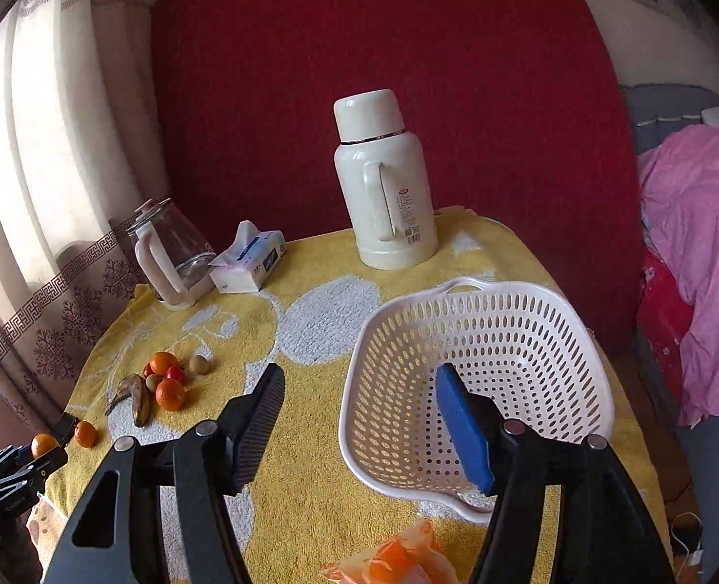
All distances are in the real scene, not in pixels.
the spot at (227,219) ↔ the spot at (306,260) distance - 696 millimetres.
closer to camera (the spot at (476,365) vs the spot at (227,219)) - The spot at (476,365).
estimated depth of the spot at (143,304) - 524 millimetres.
the spot at (522,222) camera range - 816 millimetres.
farther from camera (the spot at (462,313) vs the spot at (306,260)) - The spot at (306,260).
the spot at (203,319) distance from viewpoint - 441 millimetres.
